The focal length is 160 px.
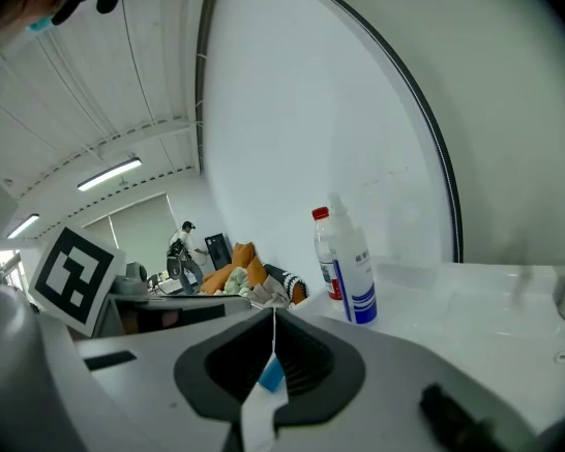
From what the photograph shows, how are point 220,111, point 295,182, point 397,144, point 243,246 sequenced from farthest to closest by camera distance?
point 243,246 → point 220,111 → point 295,182 → point 397,144

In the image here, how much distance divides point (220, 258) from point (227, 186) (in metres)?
1.965

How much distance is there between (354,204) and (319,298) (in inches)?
10.32

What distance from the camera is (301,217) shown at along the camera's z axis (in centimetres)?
65.7

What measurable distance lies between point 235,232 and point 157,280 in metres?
2.727

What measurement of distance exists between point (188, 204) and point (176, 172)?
92.9cm

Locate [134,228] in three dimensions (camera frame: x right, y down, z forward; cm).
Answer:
(-373.8, 1.6, 300.7)

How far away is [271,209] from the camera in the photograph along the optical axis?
0.895 meters

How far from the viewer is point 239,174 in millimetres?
1207

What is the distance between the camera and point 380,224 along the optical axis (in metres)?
0.354

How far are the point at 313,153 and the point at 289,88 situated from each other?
250 millimetres

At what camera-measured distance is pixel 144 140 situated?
64.42 inches

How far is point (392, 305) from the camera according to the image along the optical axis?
259 mm

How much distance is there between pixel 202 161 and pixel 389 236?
3.845 meters

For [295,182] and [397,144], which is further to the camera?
[295,182]

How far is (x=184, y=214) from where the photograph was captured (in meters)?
3.487

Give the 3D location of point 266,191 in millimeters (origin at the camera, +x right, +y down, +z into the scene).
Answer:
(-90, -195, 876)

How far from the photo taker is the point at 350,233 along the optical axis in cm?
22.6

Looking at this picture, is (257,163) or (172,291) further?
(172,291)

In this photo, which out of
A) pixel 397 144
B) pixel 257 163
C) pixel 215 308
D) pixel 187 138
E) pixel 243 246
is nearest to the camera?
pixel 215 308

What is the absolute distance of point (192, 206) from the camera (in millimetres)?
3563

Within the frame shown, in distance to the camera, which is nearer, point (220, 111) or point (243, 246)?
point (220, 111)

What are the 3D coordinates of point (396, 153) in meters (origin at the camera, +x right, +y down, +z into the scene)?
(0.231, -0.147, 0.264)
